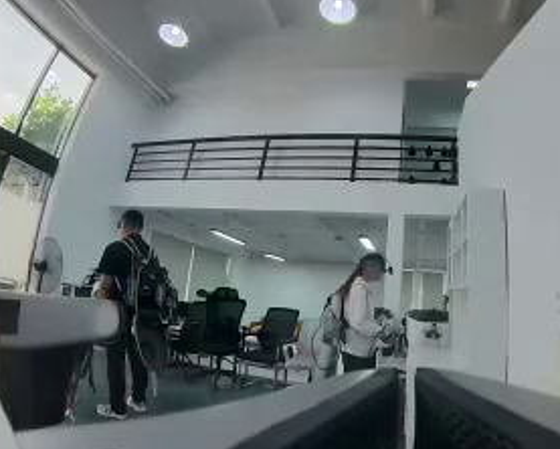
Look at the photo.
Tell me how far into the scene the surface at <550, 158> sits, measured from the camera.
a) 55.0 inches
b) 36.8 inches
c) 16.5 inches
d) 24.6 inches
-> b) 36.8 inches
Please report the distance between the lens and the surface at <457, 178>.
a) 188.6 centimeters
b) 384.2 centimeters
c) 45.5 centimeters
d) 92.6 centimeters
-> b) 384.2 centimeters
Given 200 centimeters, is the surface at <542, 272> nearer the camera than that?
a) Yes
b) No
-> a) Yes
